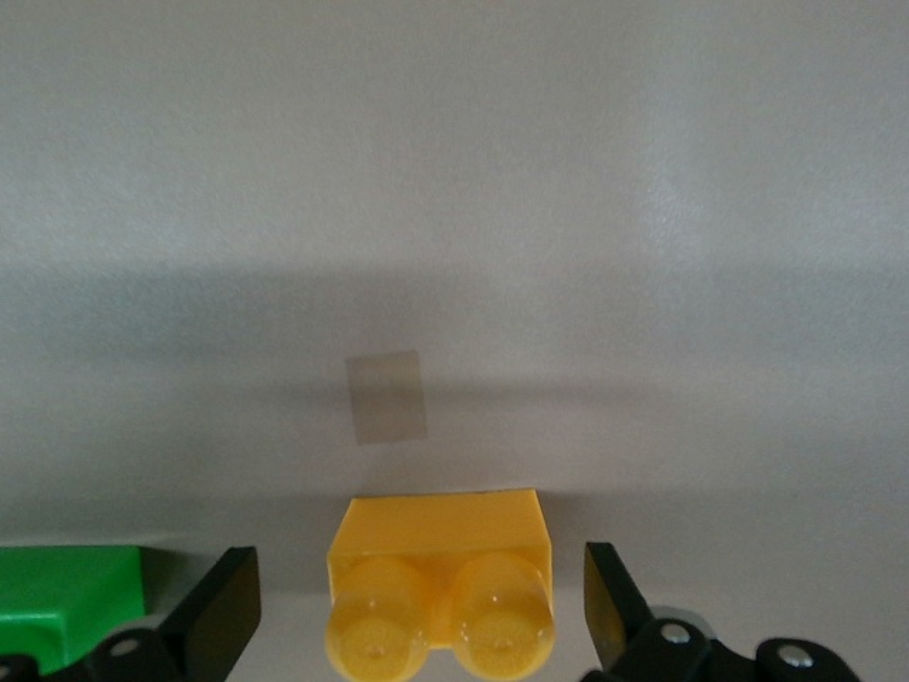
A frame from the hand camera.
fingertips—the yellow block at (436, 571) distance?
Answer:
0.9 cm
